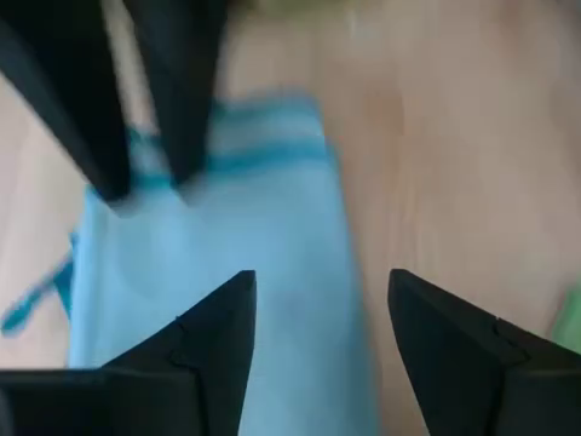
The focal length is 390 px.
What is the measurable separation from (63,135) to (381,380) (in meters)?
0.121

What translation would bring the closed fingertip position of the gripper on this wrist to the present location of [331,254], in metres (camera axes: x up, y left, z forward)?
(0.008, -0.004, 0.023)

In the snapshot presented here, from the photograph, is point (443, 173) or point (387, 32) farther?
point (387, 32)

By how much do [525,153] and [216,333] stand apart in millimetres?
113

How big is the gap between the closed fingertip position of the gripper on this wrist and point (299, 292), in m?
0.023

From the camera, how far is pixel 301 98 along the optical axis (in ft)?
0.518

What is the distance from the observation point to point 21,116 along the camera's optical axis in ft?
0.692

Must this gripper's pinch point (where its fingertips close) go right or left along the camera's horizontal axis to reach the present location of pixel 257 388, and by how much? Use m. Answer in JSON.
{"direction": "left", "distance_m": 0.020}

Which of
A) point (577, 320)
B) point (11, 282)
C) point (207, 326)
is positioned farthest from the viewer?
point (11, 282)

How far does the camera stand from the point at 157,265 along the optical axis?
0.496ft

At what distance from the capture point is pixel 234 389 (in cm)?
7.9

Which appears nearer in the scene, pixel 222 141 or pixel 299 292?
pixel 299 292

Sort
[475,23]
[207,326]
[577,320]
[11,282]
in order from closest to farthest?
1. [207,326]
2. [577,320]
3. [475,23]
4. [11,282]

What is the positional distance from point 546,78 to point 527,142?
0.082 ft

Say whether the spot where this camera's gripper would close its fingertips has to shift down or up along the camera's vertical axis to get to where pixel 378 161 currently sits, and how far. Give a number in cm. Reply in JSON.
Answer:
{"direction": "up", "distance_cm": 4.0}

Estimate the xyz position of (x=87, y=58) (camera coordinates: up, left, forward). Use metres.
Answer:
(0.049, 0.063, 0.120)

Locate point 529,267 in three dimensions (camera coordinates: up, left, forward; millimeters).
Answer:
(-14, -70, 114)

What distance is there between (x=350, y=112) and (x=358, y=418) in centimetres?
10.5

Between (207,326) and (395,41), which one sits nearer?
(207,326)

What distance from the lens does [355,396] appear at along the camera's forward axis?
11.5 cm

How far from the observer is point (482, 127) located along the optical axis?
0.132 m

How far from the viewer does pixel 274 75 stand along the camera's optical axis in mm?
166

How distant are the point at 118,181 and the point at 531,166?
134 mm

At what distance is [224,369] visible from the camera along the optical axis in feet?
0.234

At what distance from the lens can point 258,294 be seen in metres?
0.135

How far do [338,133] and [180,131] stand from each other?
0.062 metres

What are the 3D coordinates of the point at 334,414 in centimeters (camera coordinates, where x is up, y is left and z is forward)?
(-5.8, -1.3, 11.5)
